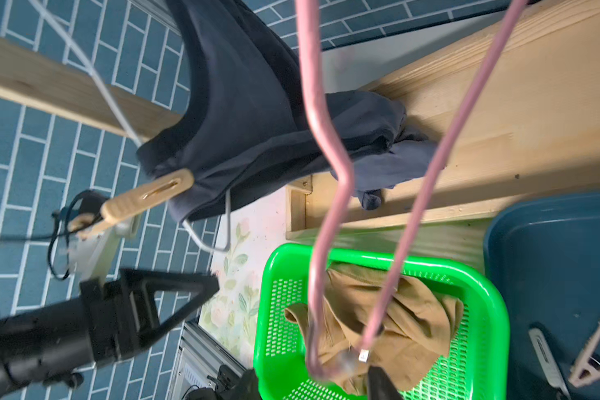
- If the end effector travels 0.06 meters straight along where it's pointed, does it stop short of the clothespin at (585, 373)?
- yes
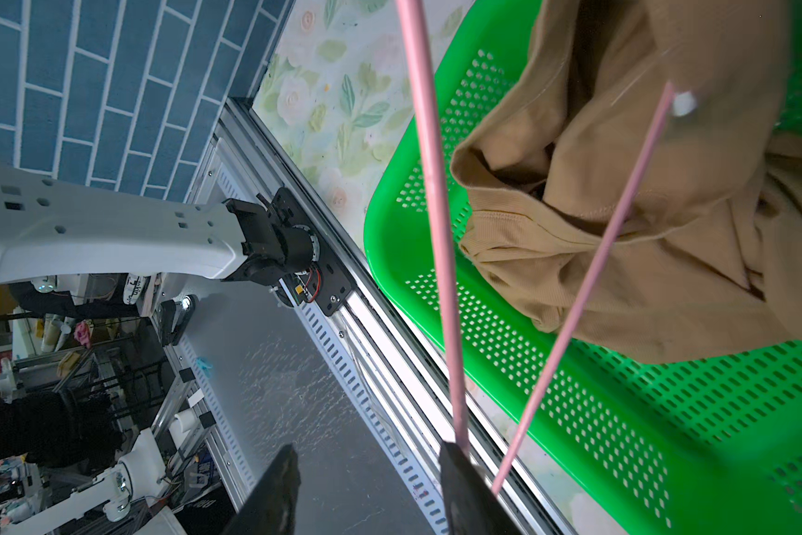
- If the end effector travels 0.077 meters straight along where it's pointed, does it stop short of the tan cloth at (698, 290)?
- yes
